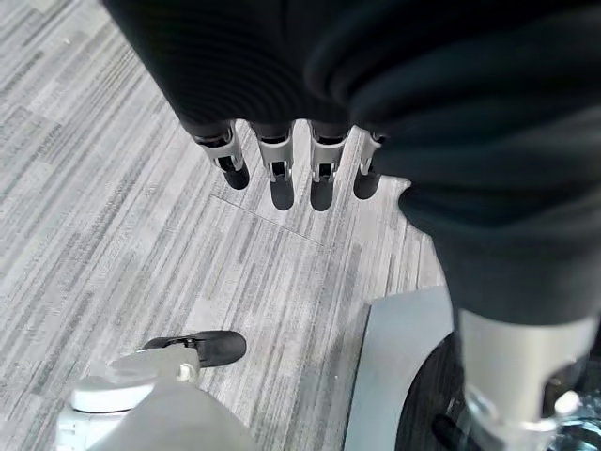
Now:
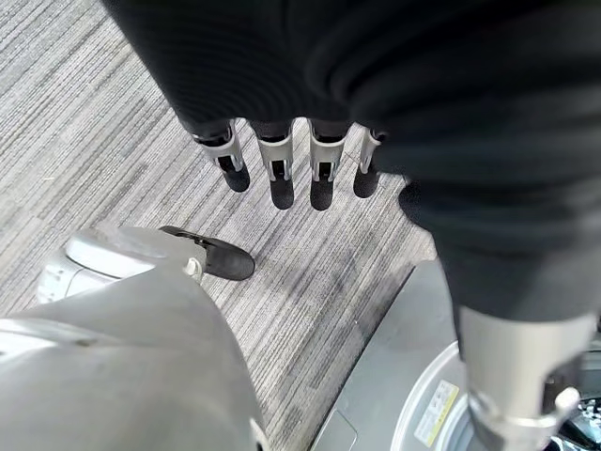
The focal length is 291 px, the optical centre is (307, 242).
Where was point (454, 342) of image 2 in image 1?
hidden
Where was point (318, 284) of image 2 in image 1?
[290, 353]
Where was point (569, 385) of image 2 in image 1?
on the gripper
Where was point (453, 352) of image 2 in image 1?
hidden
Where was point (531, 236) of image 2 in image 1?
on the gripper
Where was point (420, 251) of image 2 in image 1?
[371, 290]
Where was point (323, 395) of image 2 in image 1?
out of view
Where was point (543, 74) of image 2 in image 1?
on the gripper
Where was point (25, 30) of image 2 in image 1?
out of view
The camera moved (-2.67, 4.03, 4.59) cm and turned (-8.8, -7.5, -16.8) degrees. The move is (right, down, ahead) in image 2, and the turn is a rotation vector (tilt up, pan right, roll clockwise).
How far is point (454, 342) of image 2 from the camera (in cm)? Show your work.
Match in image 1: hidden, so can't triangulate
Depth ≈ 41.6 cm
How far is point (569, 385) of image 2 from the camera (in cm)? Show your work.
Match in image 1: it moves with the camera, so can't triangulate
Depth ≈ 8.7 cm
